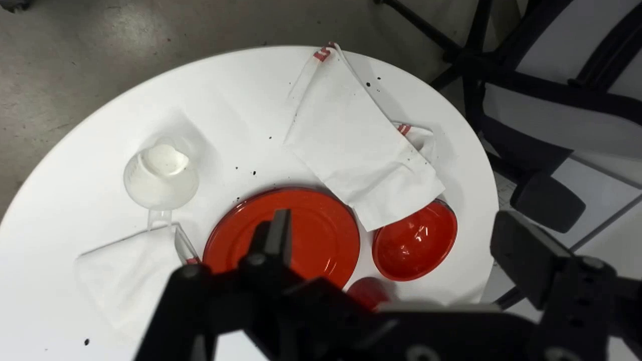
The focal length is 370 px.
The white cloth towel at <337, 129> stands 73 millimetres high.
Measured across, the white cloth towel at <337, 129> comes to 133 millimetres.
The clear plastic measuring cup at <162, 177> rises 67 millimetres from the table.
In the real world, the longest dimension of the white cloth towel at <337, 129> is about 258 millimetres.
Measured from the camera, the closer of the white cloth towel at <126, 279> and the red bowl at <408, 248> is the white cloth towel.
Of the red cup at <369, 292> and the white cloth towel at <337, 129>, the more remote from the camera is the red cup.
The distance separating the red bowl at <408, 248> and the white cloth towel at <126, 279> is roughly 456 millimetres.
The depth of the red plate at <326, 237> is 600 millimetres.
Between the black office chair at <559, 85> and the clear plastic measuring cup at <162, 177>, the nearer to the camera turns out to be the clear plastic measuring cup.
